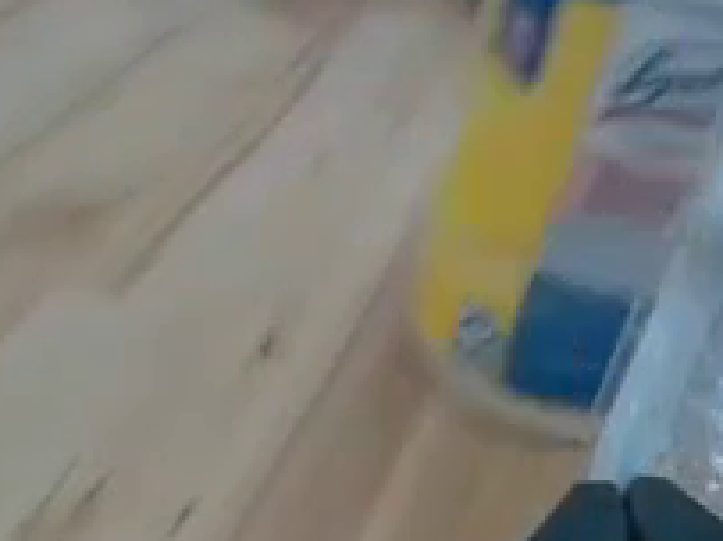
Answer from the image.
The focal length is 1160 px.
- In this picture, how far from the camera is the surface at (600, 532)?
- about 8.9 centimetres
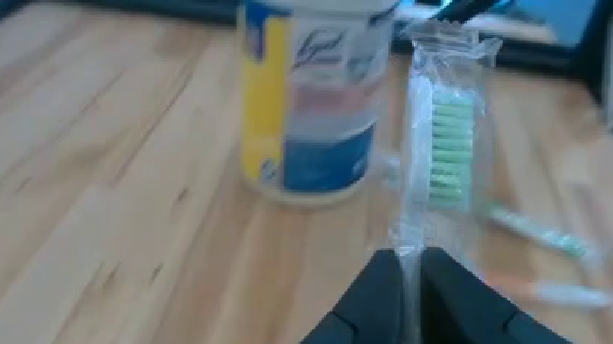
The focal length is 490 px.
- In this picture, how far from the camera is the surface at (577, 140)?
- about 50.6 centimetres
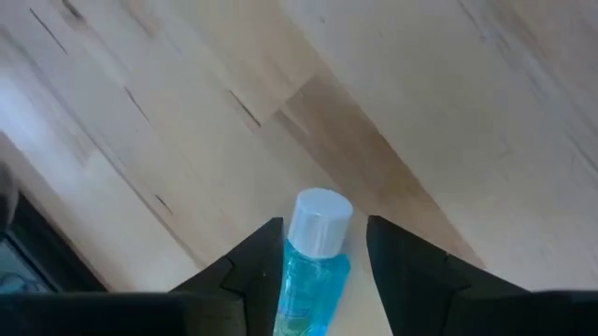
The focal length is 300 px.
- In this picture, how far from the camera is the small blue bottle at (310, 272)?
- about 12.4 centimetres
